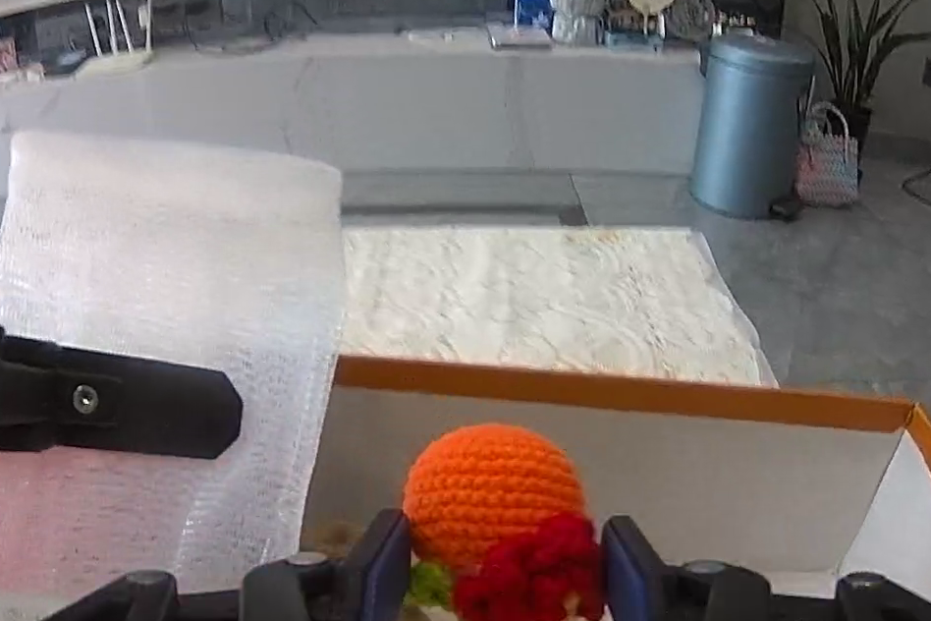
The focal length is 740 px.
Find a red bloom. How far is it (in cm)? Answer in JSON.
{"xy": [535, 590], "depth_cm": 12.1}
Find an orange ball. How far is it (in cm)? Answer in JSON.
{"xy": [495, 491], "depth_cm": 12.9}
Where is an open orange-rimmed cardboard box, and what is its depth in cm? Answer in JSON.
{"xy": [618, 387], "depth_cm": 26.9}
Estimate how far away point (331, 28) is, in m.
1.717
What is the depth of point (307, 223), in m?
0.188
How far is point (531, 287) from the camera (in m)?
0.535
